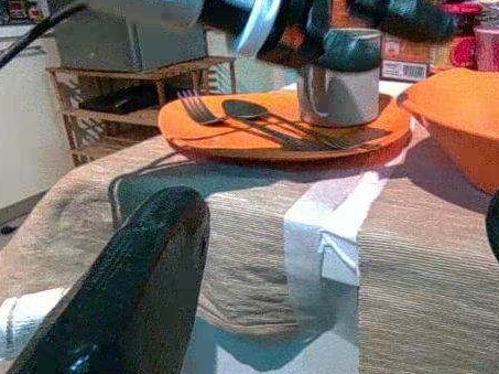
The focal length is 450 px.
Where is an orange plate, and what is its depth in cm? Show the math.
Location: (285, 127)
Endpoints: (159, 125), (407, 128)
Span in the image = sqrt((407 - 159)**2 + (128 - 125)**2) = 248 px
Actual span ~ 21.0 cm
Distance = focal length * actual span / span in the image = 450 * 21.0 / 248 = 38.1 cm
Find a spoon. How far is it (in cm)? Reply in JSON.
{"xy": [241, 107], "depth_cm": 45.7}
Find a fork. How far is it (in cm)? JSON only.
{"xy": [193, 105], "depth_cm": 44.0}
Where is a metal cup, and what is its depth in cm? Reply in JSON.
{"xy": [339, 87], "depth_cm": 39.3}
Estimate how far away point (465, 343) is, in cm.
23.0
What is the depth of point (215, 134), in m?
0.383
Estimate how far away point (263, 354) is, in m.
0.337
